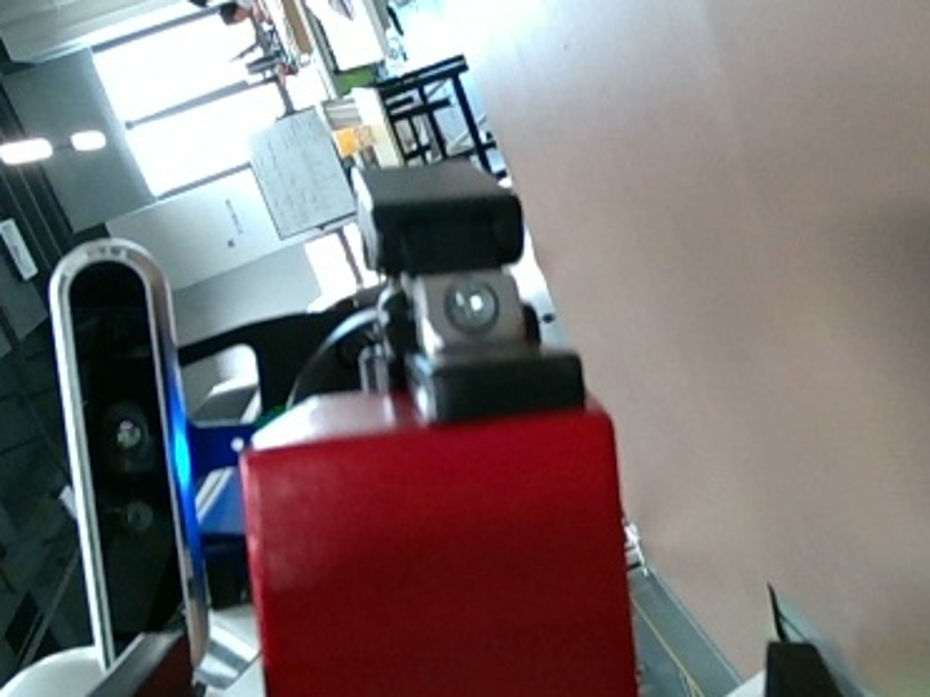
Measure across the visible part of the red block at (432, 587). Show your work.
Physical size ≈ 5.3 cm
Edge pixels: (256, 604), (625, 569)
Apparent size = √((625 − 256)² + (604 − 569)²) = 371 px
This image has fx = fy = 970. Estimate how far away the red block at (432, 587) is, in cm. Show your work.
Depth = focal length × physical size ÷ apparent size = 970 × 5.3 ÷ 371 = 13.9 cm
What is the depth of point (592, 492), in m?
0.14
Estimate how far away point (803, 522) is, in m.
0.74
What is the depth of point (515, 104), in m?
1.10
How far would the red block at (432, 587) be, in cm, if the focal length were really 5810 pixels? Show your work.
Depth = focal length × physical size ÷ apparent size = 5810 × 5.3 ÷ 371 = 83.0 cm
